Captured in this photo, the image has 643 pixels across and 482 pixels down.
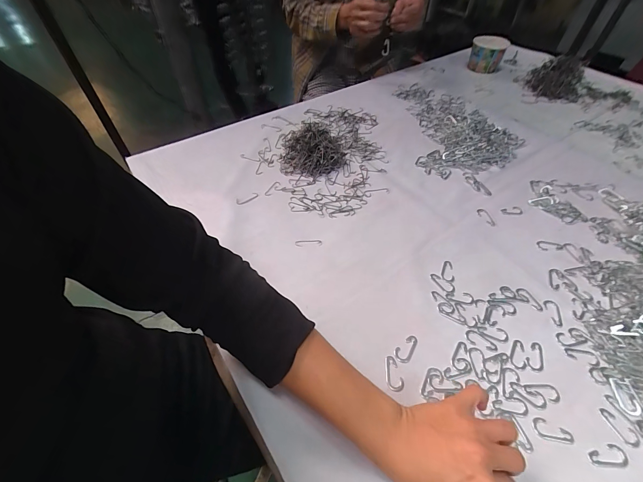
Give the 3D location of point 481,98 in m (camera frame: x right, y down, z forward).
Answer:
(0.405, -0.362, 0.767)

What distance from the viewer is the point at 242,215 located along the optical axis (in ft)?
1.61

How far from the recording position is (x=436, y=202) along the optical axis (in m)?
0.52

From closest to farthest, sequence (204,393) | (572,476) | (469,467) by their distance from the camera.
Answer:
(469,467) → (572,476) → (204,393)

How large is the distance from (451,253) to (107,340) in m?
0.45

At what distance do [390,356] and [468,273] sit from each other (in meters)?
0.17

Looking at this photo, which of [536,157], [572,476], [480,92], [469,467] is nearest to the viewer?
[469,467]

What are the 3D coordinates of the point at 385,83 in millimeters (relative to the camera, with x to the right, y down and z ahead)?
(167, -410, 786)

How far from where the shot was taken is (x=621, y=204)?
0.50 meters

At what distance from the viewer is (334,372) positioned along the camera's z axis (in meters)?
0.26

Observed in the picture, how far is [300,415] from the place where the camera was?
310mm

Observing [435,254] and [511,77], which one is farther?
[511,77]

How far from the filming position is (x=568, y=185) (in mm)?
546

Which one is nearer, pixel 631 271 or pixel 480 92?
pixel 631 271

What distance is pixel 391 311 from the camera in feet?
1.27

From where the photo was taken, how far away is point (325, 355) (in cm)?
26.7

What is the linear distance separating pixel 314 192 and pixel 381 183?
12.5 centimetres

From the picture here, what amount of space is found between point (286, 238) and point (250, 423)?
245 mm

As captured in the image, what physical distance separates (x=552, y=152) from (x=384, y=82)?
428mm

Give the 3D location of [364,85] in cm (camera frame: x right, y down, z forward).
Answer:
(11.3, -40.5, 78.7)

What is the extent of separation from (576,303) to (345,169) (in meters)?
0.40

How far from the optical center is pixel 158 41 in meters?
2.26
